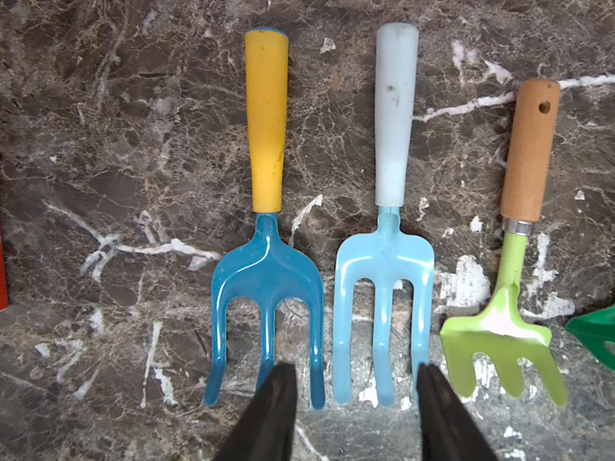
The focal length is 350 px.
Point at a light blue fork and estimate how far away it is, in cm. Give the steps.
Position in the image: (382, 256)
Edges: (377, 393), (400, 23)
Size in the image = sqrt((400 - 377)^2 + (393 - 23)^2) = 371 px
Actual size: about 21.2 cm
Distance = focal length * actual size / size in the image = 350 * 21.2 / 371 = 20.0 cm
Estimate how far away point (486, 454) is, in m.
0.06
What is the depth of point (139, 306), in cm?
22.9
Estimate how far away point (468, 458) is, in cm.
6.3
